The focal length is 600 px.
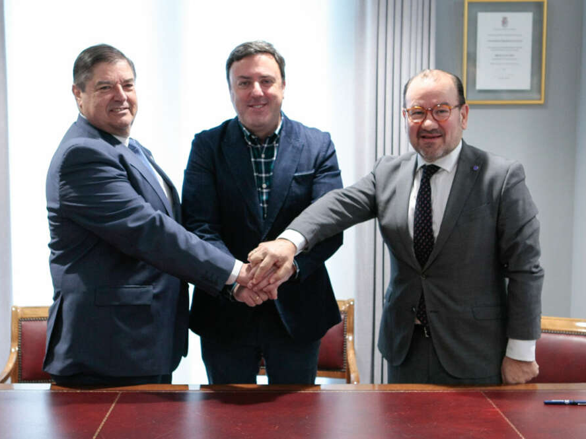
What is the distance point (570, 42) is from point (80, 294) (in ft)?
9.99

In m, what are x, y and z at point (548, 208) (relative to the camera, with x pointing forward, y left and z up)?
(3.54, -1.51, 0.07)

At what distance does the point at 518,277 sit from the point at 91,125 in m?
1.46

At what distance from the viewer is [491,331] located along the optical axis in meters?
1.89

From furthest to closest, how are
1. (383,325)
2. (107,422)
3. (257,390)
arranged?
(383,325)
(257,390)
(107,422)

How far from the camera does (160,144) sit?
3.56 meters

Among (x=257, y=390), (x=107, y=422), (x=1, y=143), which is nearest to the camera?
(x=107, y=422)

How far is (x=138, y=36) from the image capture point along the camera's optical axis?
11.5 ft

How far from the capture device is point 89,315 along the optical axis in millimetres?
1770

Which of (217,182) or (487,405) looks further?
(217,182)

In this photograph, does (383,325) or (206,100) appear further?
(206,100)

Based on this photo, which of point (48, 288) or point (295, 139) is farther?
point (48, 288)

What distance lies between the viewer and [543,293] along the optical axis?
3588 mm

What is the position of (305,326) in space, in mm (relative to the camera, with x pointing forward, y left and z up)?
(2074, -43, -373)

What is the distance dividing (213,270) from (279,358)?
1.41 feet

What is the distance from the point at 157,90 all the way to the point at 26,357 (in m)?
1.69

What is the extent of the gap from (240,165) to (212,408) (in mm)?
883

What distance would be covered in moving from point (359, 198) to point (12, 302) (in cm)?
241

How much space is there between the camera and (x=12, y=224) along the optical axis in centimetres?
351

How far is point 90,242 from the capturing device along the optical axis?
1.84m

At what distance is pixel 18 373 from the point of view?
269cm

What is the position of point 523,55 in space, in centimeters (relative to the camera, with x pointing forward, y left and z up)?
(342, -131, 94)

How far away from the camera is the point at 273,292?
6.52 feet
